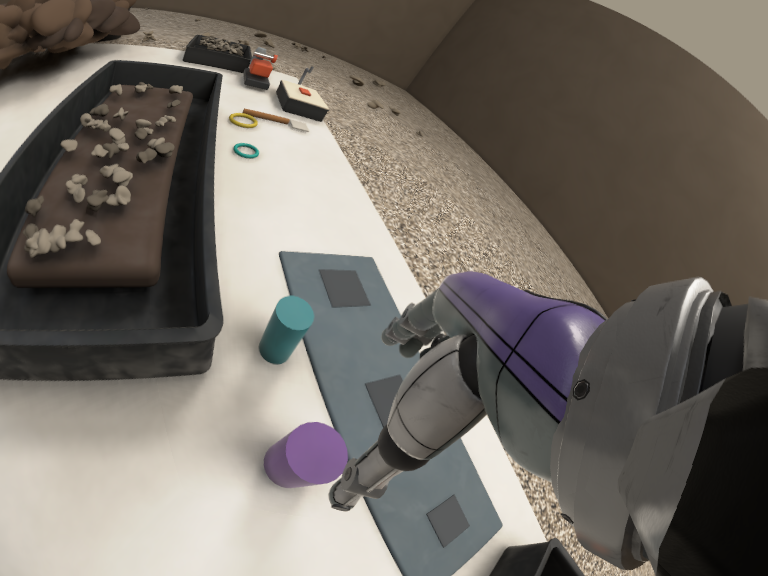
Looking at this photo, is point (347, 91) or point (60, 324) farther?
point (347, 91)

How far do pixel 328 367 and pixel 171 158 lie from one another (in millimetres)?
421

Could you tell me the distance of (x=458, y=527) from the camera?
0.313 m

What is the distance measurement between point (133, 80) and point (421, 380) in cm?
97.7

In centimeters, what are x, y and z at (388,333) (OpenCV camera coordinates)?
(0.3, 3.0, 19.8)

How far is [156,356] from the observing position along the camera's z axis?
0.714 feet

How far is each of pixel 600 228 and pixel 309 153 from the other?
2129 mm

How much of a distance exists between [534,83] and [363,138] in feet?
7.283

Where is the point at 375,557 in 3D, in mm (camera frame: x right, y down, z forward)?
(-10, 316, 248)

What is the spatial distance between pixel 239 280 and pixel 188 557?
1.186 feet

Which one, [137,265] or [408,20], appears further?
[408,20]

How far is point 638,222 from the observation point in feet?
5.143

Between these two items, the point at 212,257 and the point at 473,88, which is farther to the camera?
the point at 473,88

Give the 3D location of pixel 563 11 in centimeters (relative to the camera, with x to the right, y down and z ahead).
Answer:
(177.7, -273.8, 163.3)

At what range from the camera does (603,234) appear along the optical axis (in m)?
1.794

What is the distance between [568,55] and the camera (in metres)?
1.750

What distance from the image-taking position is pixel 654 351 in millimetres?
31

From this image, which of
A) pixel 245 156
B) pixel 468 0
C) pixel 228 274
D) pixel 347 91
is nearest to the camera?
pixel 228 274

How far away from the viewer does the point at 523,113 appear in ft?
7.259

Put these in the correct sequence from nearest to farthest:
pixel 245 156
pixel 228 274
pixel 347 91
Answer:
pixel 228 274
pixel 245 156
pixel 347 91

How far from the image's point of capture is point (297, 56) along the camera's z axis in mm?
1728

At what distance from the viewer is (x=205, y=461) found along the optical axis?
0.232 metres

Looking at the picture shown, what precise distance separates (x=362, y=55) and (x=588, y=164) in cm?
272.3
